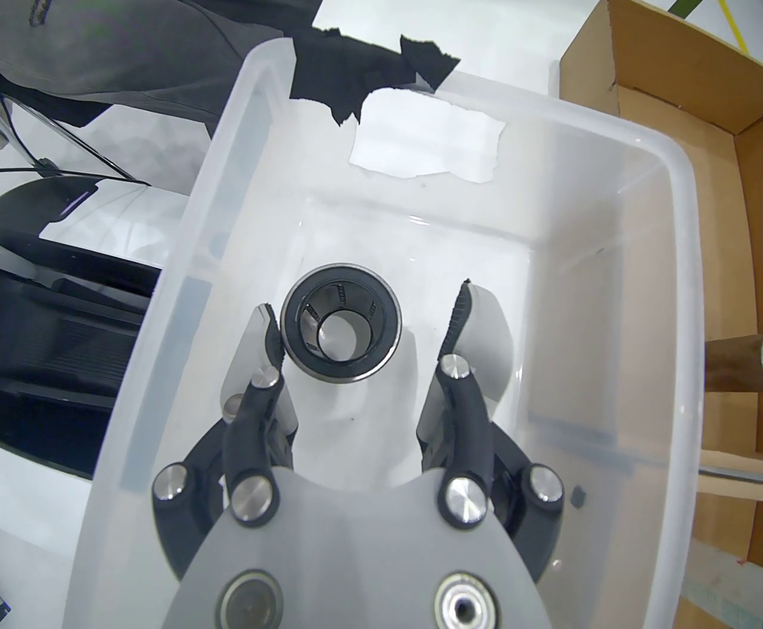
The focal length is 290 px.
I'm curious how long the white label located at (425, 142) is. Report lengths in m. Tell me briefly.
0.071 m or so.
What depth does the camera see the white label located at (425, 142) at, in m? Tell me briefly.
Roughly 0.144 m.
